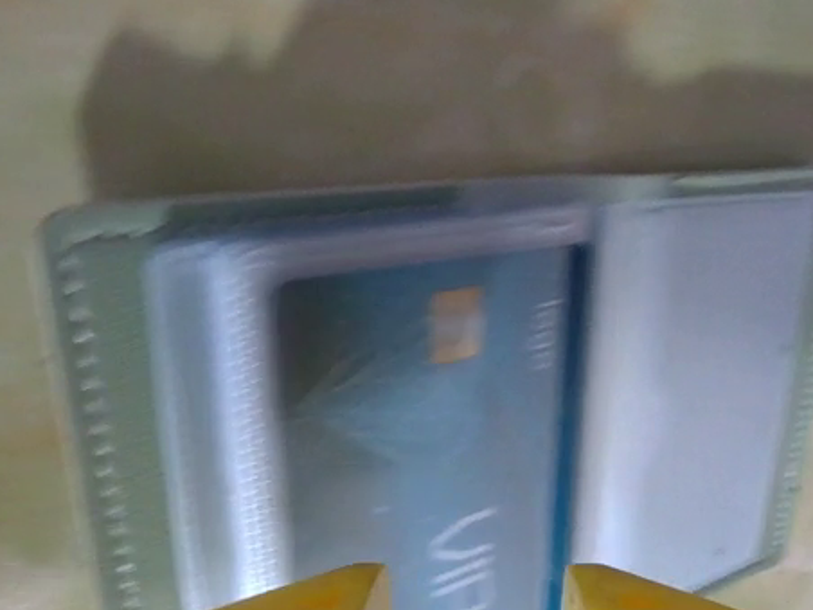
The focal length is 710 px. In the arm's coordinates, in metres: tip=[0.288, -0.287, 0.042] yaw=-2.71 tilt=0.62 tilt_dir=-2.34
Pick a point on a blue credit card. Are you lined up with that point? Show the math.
Blue credit card: pixel (430, 423)
Spot straight below the gripper: (414, 498)
Gap right in the image: about 0.003 m
Gap up in the image: about 0.013 m
Image right, in the arm's axes = (cos(yaw), sin(yaw)) = (cos(-2.71), sin(-2.71)) = (-0.908, -0.418)
Image up, in the arm's axes = (-sin(yaw), cos(yaw)) = (0.418, -0.908)
Move = gap right * image right + gap up * image up = 0.003 * (-0.908, -0.418) + 0.013 * (0.418, -0.908) = (0.003, -0.013) m
Target = tip + move = (0.288, -0.287) + (0.003, -0.013) = (0.291, -0.300) m
Distance to move = sqrt(0.003^2 + (-0.013)^2) = 0.013 m
Lined up (within 0.02 m)? 0.013 < 0.02, so yes
